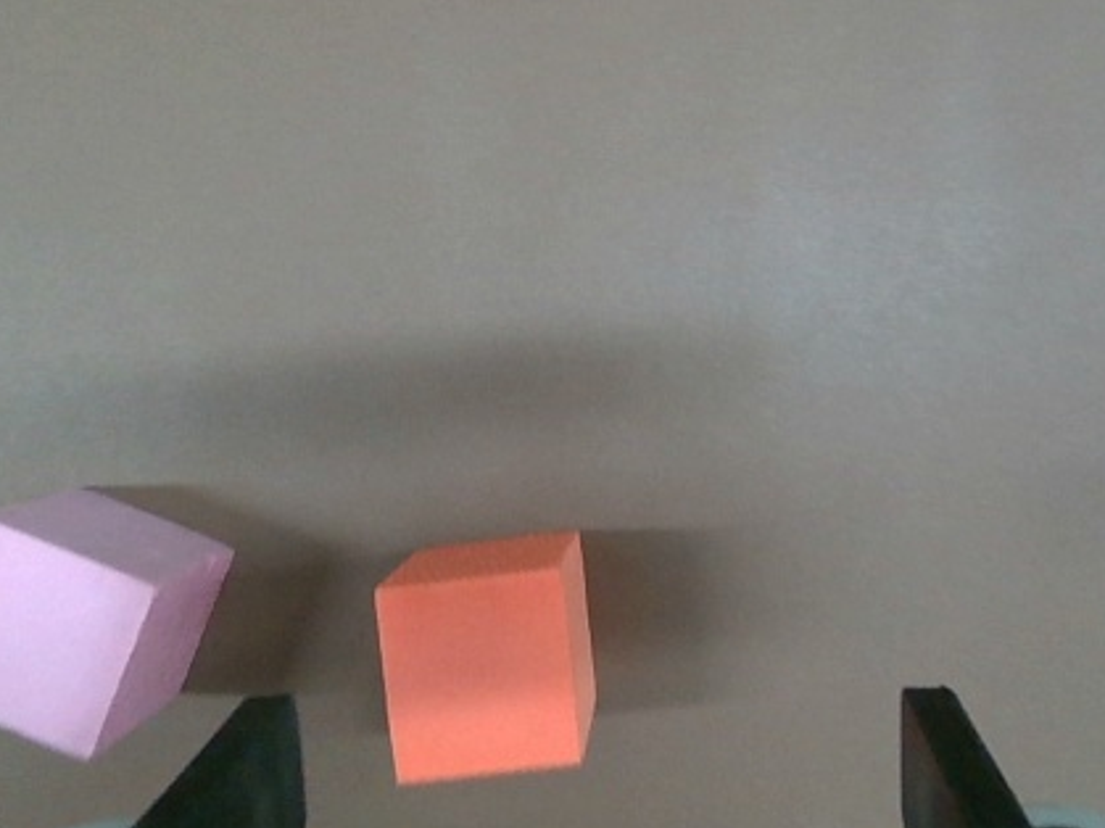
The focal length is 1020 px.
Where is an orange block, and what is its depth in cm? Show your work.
Pixel: (481, 621)
Endpoints: (475, 544), (500, 775)
Apparent span = √((500 − 475)² + (775 − 544)²) = 232 px
Real span ≈ 7.5 cm
Depth = focal length × real span ÷ apparent span = 1020 × 7.5 ÷ 232 = 33.0 cm
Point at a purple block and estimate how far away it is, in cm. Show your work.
Pixel: (69, 621)
Endpoints: (24, 736), (117, 501)
Apparent span = √((117 − 24)² + (736 − 501)²) = 253 px
Real span ≈ 8.2 cm
Depth = focal length × real span ÷ apparent span = 1020 × 8.2 ÷ 253 = 33.1 cm
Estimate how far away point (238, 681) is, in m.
0.38
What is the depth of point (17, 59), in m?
0.38
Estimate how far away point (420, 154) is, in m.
0.38
